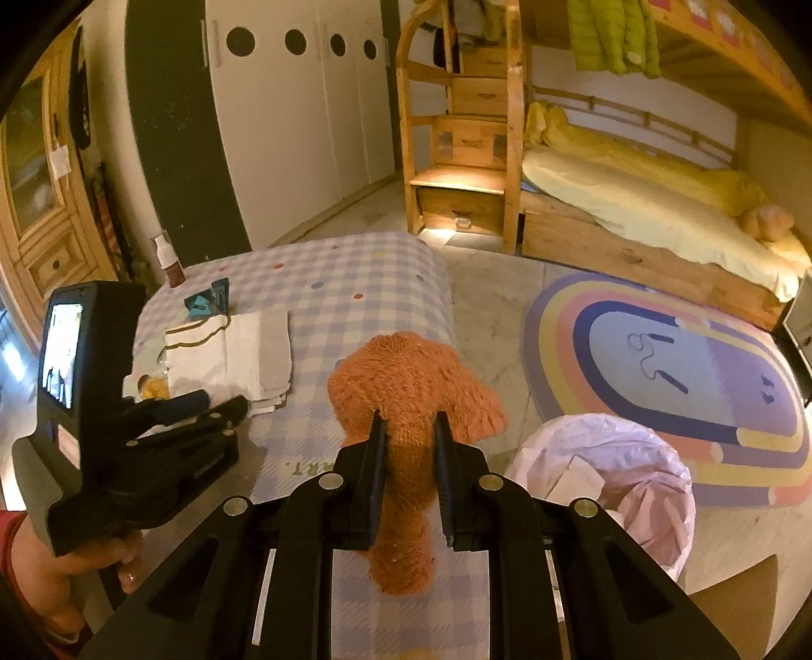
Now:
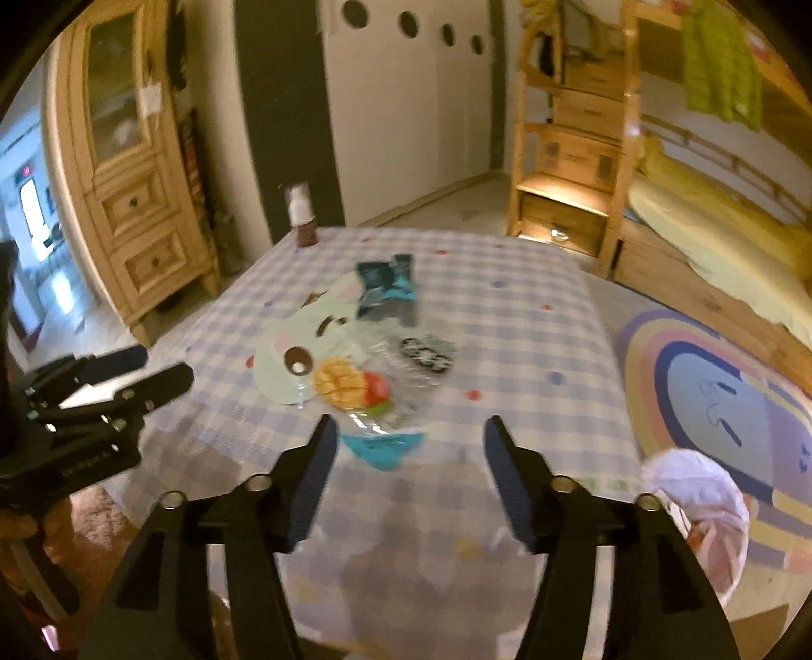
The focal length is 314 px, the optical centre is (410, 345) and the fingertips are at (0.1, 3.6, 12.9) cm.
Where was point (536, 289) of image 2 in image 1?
[355, 281]
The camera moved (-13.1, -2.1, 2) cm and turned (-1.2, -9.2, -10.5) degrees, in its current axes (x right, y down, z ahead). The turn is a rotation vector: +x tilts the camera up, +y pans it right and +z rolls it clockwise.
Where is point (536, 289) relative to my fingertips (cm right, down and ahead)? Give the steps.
Match in image 1: (355, 281)
Lens distortion: too large to triangulate
Depth ~ 32.1 cm
Right of the camera ~ 13.9 cm
Down from the camera ~ -6.2 cm
Offset = (right, down, depth) - fingertips = (13.9, -6.2, 32.1) - (0.1, 3.6, 12.9) = (13.8, -9.8, 19.2) cm
Would closing now pinch that exact spot? no
